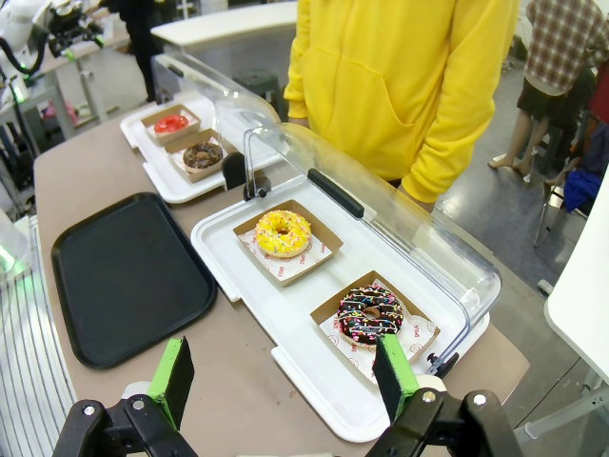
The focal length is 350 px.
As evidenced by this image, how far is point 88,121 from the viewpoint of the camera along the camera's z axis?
88.04 inches

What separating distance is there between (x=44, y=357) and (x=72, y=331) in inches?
5.78

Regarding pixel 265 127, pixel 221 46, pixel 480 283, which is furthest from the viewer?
pixel 221 46

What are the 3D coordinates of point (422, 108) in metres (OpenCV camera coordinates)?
(0.209, -0.223, 0.538)

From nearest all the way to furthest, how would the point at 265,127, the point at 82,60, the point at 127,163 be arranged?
the point at 265,127 → the point at 127,163 → the point at 82,60

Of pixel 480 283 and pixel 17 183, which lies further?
pixel 17 183

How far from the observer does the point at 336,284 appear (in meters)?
0.542

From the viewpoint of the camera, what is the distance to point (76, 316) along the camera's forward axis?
0.528 metres

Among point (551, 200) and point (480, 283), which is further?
point (551, 200)

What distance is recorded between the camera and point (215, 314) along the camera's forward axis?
0.536 m

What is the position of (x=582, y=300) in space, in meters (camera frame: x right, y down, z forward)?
(0.500, 0.108, 0.459)

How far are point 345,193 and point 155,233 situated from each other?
0.416 m

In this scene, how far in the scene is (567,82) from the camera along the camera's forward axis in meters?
1.211

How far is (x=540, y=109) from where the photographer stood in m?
1.505

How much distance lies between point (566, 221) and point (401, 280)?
176.5 cm

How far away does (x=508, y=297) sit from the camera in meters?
1.387

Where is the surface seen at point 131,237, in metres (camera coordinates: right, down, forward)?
(-0.335, -0.004, 0.640)

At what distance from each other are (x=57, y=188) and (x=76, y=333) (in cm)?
47.8

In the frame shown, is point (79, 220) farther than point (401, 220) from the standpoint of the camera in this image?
Yes

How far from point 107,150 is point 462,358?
0.984 metres

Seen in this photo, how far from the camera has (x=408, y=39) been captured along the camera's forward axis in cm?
45.1

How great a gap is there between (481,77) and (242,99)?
413 mm

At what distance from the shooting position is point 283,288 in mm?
550
